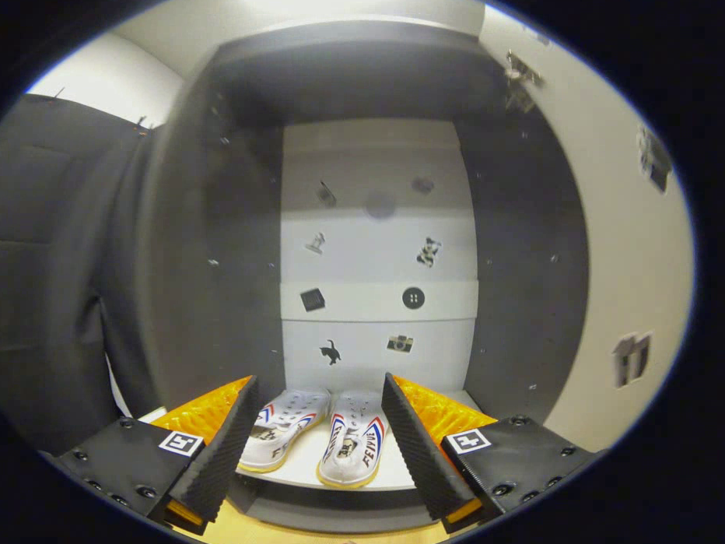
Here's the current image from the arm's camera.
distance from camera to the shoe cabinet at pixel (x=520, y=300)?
27.3 cm

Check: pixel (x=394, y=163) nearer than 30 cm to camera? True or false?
false

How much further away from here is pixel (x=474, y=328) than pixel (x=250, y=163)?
10.3 cm

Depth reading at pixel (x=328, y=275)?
40.4 cm

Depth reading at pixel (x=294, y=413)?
27.3 cm

